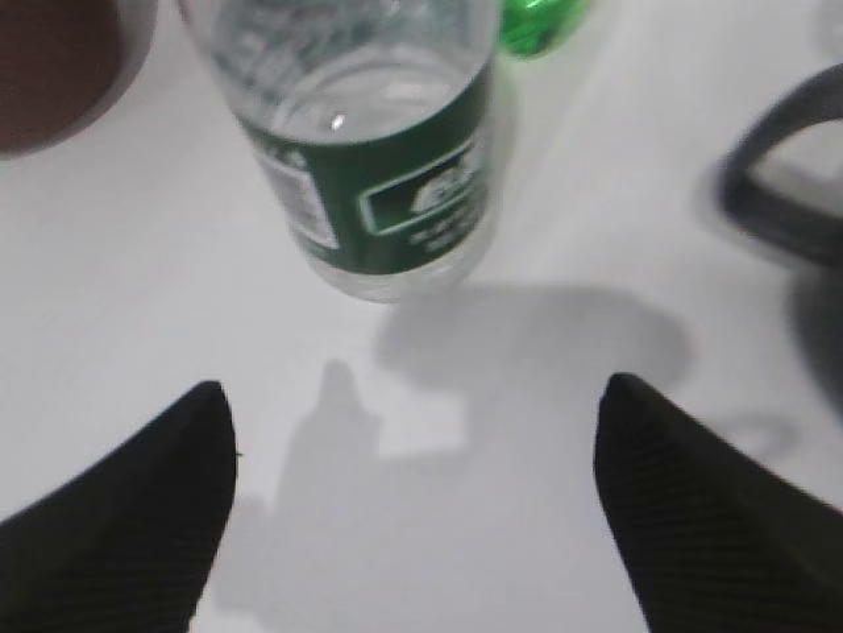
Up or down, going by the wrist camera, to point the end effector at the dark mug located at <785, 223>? up
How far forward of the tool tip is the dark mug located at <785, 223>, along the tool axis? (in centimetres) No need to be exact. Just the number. 5
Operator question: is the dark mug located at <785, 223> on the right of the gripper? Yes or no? Yes.
